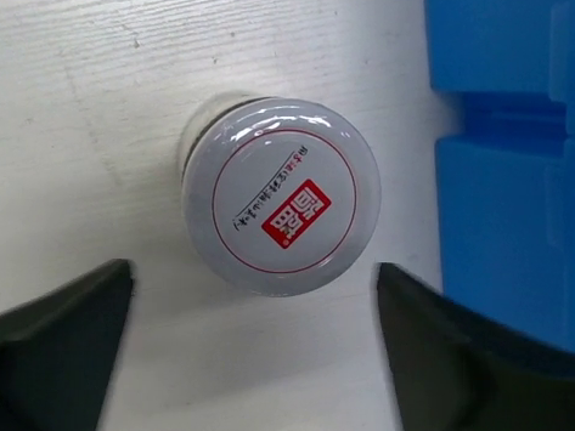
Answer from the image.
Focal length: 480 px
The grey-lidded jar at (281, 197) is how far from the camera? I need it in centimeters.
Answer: It's 14.1 cm away.
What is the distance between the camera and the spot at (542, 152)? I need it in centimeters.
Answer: It's about 17.2 cm away.
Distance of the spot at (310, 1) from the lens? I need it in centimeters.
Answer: Maybe 22.1 cm.
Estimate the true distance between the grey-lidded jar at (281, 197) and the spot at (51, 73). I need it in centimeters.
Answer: Just about 13.1 cm.
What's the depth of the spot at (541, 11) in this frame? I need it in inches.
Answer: It's about 6.0 in away.
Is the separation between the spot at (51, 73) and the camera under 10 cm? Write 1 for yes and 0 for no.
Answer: 0
